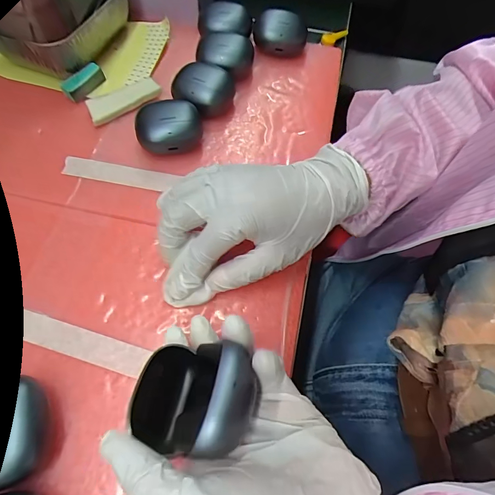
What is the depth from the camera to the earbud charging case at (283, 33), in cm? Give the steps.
Edge pixels: (253, 33), (307, 33)
True span parallel to the image plane ≈ 5.8 cm
Span in the image = 307 − 253 = 54 px
Focal length ≈ 360 px
Distance = focal length × true span ÷ span in the image = 360 × 5.8 ÷ 54 = 38.7 cm
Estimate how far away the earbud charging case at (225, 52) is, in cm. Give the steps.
Edge pixels: (195, 54), (254, 54)
True span parallel to the image plane ≈ 5.9 cm
Span in the image = 254 − 195 = 59 px
Distance = focal length × true span ÷ span in the image = 360 × 5.9 ÷ 59 = 36.0 cm
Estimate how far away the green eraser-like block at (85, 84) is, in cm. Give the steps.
Edge pixels: (65, 95), (102, 70)
True span parallel to the image plane ≈ 4.1 cm
Span in the image = √((102 − 65)² + (95 − 70)²) = 45 px
Distance = focal length × true span ÷ span in the image = 360 × 4.1 ÷ 45 = 32.8 cm
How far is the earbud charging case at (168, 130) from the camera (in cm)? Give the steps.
Edge pixels: (134, 126), (202, 126)
True span parallel to the image plane ≈ 6.0 cm
Span in the image = 202 − 134 = 68 px
Distance = focal length × true span ÷ span in the image = 360 × 6.0 ÷ 68 = 31.8 cm
